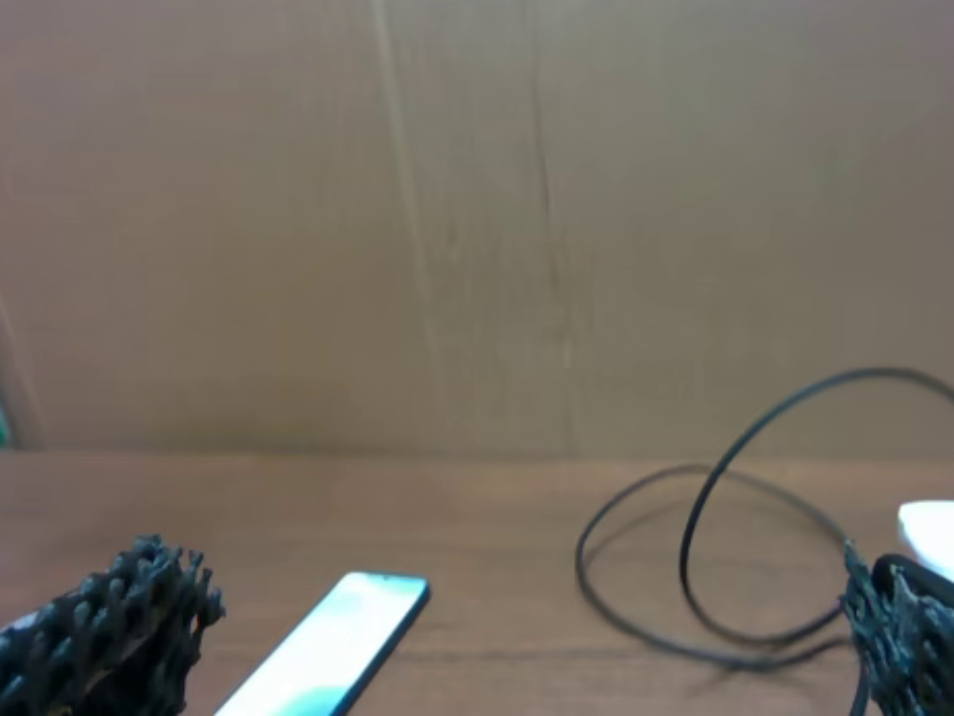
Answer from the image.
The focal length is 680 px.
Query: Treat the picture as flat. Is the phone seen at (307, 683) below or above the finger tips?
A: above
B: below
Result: B
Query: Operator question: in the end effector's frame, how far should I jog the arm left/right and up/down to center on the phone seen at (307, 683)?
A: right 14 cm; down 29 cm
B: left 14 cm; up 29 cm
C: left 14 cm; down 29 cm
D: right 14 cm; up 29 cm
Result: C
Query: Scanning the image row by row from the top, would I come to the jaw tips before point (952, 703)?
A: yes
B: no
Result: A
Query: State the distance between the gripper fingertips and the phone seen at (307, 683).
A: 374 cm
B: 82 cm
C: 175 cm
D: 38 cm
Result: D
